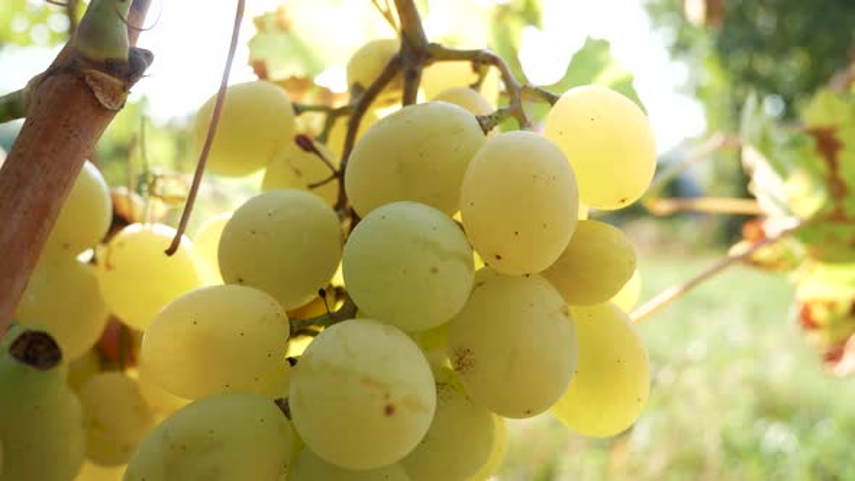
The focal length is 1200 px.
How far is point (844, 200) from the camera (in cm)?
31.8
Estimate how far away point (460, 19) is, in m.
0.24
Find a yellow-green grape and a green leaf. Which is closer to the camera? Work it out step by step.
Yellow-green grape: pixel (513, 344), depth ≈ 16.9 cm
Green leaf: pixel (597, 71), depth ≈ 21.8 cm
Comparison: 16.9 < 21.8
Closer: yellow-green grape
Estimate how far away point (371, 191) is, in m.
0.18
